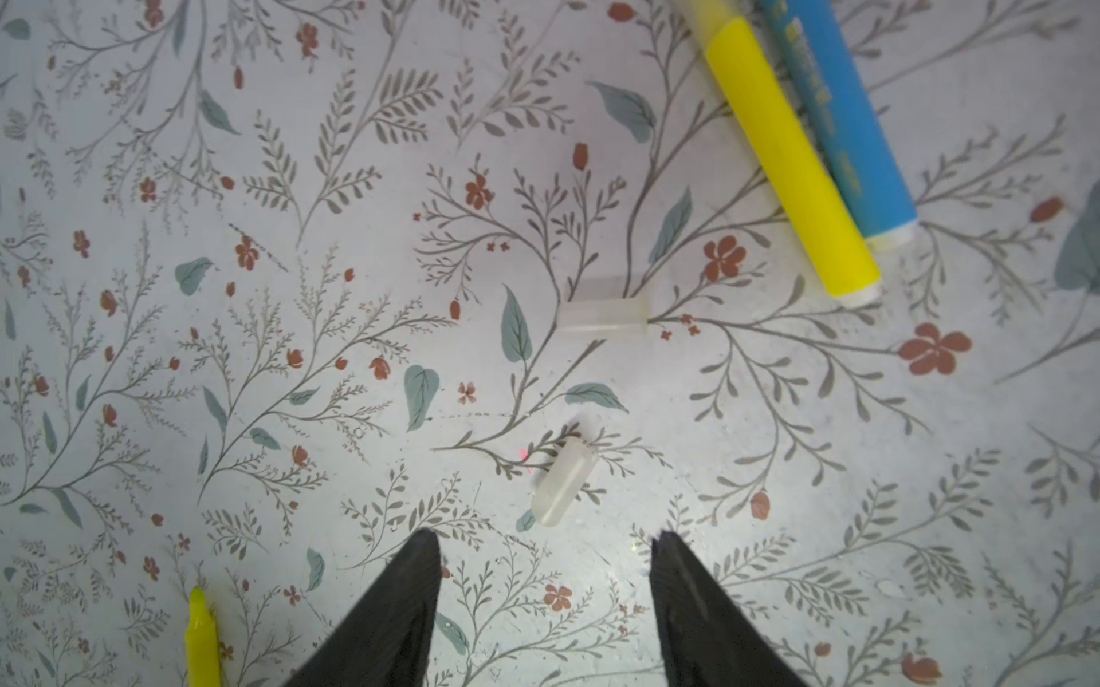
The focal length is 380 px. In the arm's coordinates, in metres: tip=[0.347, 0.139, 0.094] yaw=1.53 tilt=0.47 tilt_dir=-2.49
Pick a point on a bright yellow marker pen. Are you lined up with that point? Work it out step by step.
Bright yellow marker pen: at (786, 161)
Where the gripper would land: (604, 438)
Offset right in the picture ≈ 0.062 m
Offset up in the picture ≈ 0.103 m
Picture right, in the arm's axes = (cos(yaw), sin(yaw)) = (cos(1.53), sin(1.53)) = (0.041, 0.999)
Picture up, in the arm's axes = (-sin(yaw), cos(yaw)) = (-0.999, 0.041)
Move = offset right × picture right + offset up × picture up = 0.062 × (0.041, 0.999) + 0.103 × (-0.999, 0.041) = (-0.100, 0.066) m
Goal = tip + move = (0.347, 0.139) + (-0.100, 0.066) = (0.247, 0.205) m
Distance to move = √((-0.100)² + 0.066²) = 0.120 m
Lined up (within 0.02 m)? 0.120 ≥ 0.02, so no
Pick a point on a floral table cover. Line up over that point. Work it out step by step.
Floral table cover: at (237, 358)
Where the gripper would land: (604, 438)
Offset right in the picture ≈ -0.217 m
Offset up in the picture ≈ 0.022 m
Picture right, in the arm's axes = (cos(yaw), sin(yaw)) = (cos(1.53), sin(1.53)) = (0.041, 0.999)
Picture up, in the arm's axes = (-sin(yaw), cos(yaw)) = (-0.999, 0.041)
Move = offset right × picture right + offset up × picture up = -0.217 × (0.041, 0.999) + 0.022 × (-0.999, 0.041) = (-0.031, -0.216) m
Goal = tip + move = (0.347, 0.139) + (-0.031, -0.216) = (0.316, -0.077) m
Distance to move = √((-0.031)² + (-0.216)²) = 0.218 m
Lined up already (within 0.02 m)? 0.218 ≥ 0.02, so no
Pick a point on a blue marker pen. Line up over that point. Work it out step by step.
Blue marker pen: at (839, 119)
Where the gripper would land: (604, 438)
Offset right in the picture ≈ 0.076 m
Offset up in the picture ≈ 0.114 m
Picture right, in the arm's axes = (cos(yaw), sin(yaw)) = (cos(1.53), sin(1.53)) = (0.041, 0.999)
Picture up, in the arm's axes = (-sin(yaw), cos(yaw)) = (-0.999, 0.041)
Move = offset right × picture right + offset up × picture up = 0.076 × (0.041, 0.999) + 0.114 × (-0.999, 0.041) = (-0.111, 0.081) m
Goal = tip + move = (0.347, 0.139) + (-0.111, 0.081) = (0.236, 0.220) m
Distance to move = √((-0.111)² + 0.081²) = 0.137 m
Lined up already (within 0.02 m)? 0.137 ≥ 0.02, so no
